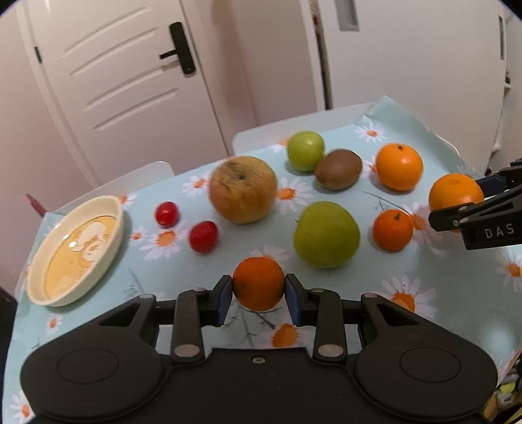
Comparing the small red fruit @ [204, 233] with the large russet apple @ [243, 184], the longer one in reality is the large russet apple.
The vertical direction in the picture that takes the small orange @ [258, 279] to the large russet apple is up.
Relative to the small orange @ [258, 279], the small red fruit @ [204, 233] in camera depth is farther.
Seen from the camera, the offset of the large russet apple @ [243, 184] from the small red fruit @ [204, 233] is 40 mm to the right, 47 mm up and 7 mm back.
